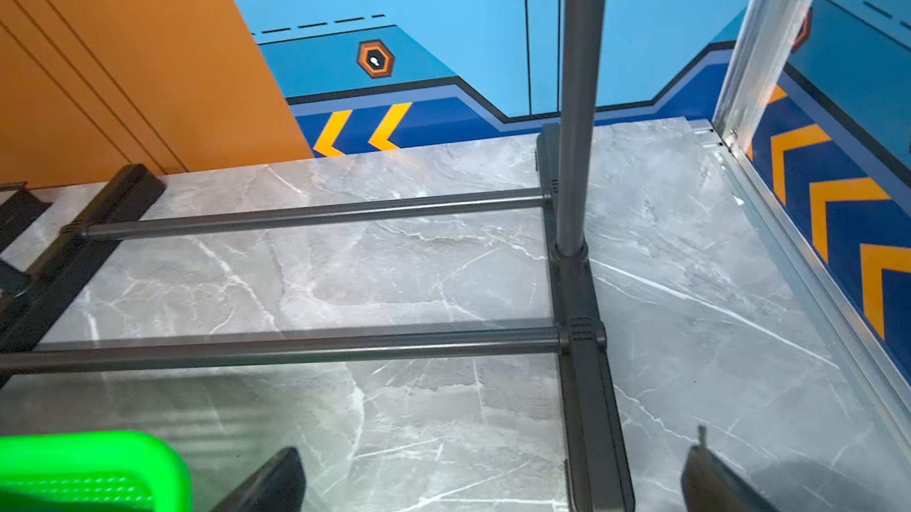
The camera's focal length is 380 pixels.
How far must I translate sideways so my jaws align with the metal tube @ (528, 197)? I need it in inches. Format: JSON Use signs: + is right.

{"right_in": 1.4}

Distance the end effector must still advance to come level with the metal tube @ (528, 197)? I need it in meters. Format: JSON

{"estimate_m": 0.321}

